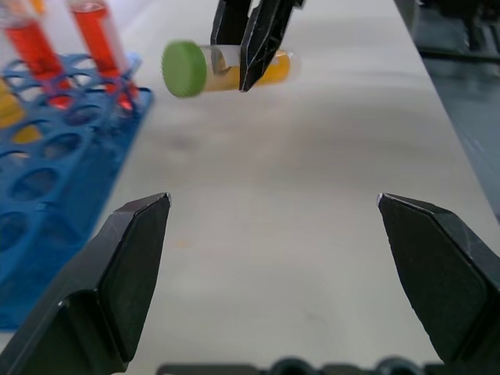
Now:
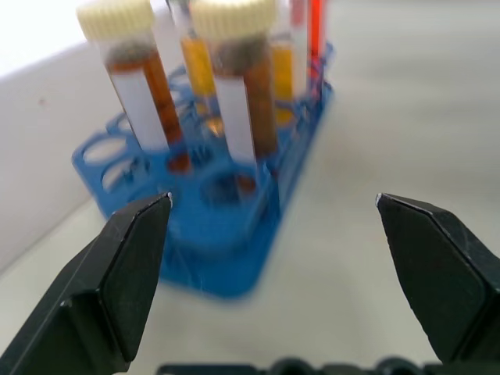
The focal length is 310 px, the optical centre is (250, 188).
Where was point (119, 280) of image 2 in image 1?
on the gripper
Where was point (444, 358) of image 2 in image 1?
on the gripper
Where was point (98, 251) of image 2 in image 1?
on the gripper
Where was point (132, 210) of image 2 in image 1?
on the gripper
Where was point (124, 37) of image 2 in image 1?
out of view
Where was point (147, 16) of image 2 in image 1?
out of view
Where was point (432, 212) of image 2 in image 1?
on the gripper
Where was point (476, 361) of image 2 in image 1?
on the gripper
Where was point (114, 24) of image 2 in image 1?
out of view
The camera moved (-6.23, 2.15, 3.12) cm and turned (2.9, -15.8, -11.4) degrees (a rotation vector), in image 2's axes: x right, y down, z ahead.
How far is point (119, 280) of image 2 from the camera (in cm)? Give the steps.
Same point in image 1: it moves with the camera, so can't triangulate
Depth ≈ 6.4 cm
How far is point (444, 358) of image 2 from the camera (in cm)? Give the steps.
Same point in image 1: it moves with the camera, so can't triangulate
Depth ≈ 7.0 cm
